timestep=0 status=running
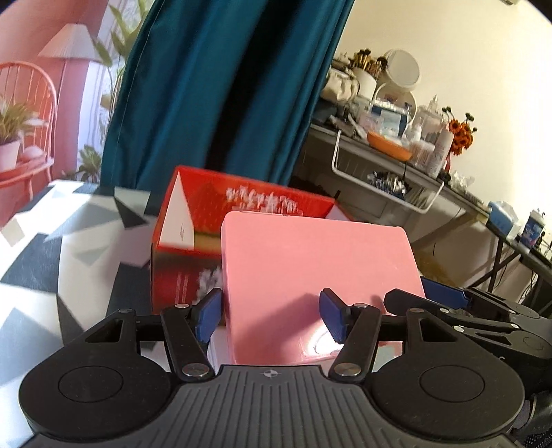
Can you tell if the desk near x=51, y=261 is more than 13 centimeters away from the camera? yes
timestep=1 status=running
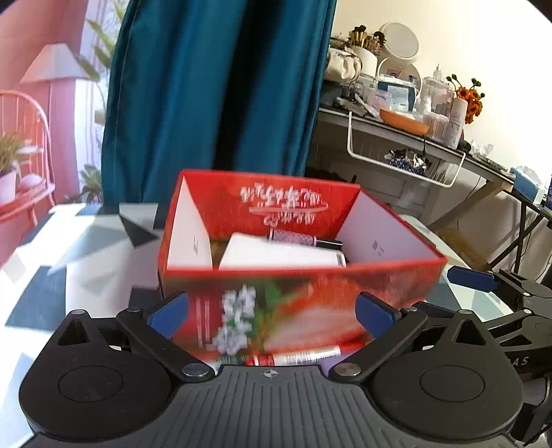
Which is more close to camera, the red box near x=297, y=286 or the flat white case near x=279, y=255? the red box
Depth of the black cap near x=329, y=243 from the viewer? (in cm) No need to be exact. 42 centimeters
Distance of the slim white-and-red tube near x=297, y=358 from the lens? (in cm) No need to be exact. 25 centimeters
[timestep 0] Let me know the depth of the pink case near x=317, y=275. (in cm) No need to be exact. 17 centimeters
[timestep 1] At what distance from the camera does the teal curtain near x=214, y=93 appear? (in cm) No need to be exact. 42 centimeters
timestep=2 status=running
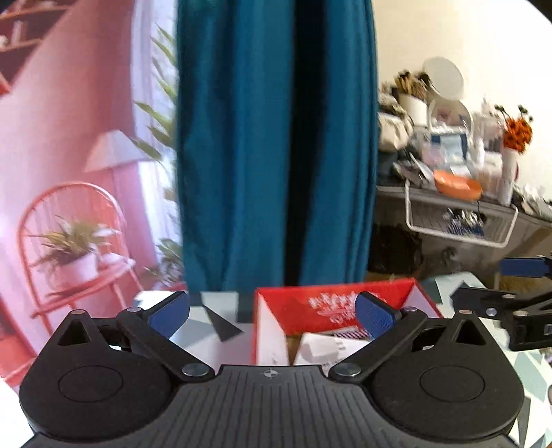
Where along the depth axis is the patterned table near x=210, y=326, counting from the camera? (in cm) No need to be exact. 52 centimeters
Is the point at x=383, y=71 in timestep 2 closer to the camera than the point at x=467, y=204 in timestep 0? no
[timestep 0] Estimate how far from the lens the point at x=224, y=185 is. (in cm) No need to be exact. 42 centimeters
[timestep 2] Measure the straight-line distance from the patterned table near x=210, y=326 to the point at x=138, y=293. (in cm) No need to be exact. 54 centimeters
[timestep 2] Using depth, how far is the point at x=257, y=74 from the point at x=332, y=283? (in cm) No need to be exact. 51 centimeters
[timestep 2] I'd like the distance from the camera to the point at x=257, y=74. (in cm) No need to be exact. 37 centimeters
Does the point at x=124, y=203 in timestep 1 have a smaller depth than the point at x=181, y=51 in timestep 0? no
